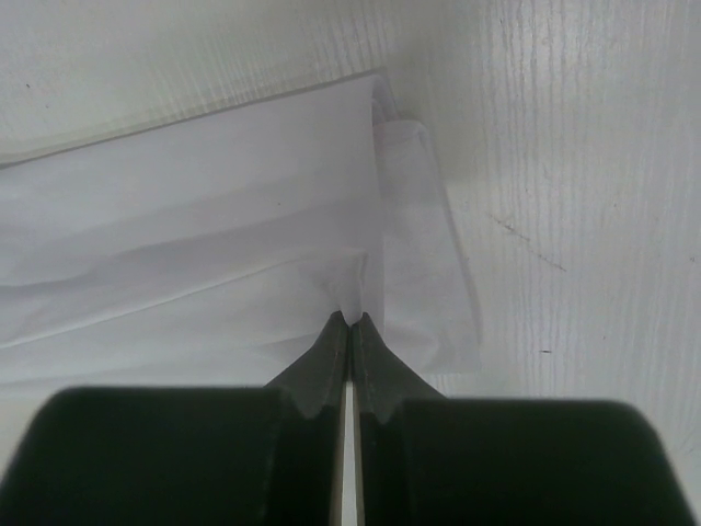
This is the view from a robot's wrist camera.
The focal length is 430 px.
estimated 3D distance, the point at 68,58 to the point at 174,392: 21.9 cm
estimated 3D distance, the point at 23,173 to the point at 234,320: 13.0 cm
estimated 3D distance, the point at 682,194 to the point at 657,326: 6.6 cm
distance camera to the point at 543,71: 15.9 cm
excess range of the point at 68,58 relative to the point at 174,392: 15.5 cm
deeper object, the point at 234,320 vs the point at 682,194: the point at 234,320
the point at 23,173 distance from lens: 21.4 cm
